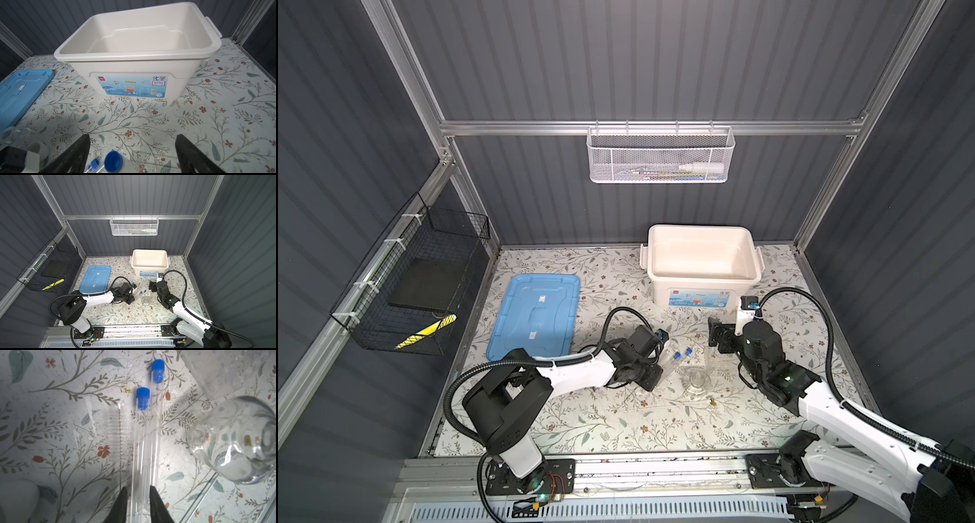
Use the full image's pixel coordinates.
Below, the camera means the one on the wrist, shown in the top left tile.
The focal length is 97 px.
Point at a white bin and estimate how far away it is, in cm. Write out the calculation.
Pixel: (134, 65)
Edges: (71, 65), (221, 44)
Size in pixels = √((221 - 71)² + (65 - 44)²) = 151 px
True size ≈ 29.0 cm
Depth = focal length · true size / size in pixels = 97 · 29.0 / 151 = 18.6 cm
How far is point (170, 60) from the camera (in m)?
0.172
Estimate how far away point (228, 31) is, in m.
0.446
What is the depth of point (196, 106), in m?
0.268
